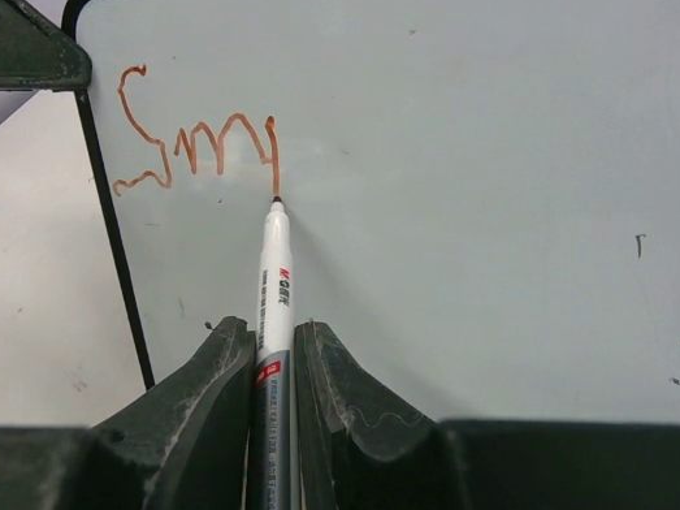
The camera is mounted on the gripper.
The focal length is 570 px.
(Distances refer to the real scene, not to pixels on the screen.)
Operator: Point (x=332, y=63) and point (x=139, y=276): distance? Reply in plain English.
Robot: Roughly 12.2 cm.
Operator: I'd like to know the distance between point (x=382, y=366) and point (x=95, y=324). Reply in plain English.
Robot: I get 21.7 cm.
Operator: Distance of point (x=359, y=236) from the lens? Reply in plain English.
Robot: About 19.5 cm.
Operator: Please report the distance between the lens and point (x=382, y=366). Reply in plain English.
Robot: Its depth is about 21.6 cm.
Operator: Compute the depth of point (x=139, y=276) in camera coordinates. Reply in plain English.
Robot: Looks like 23.2 cm.
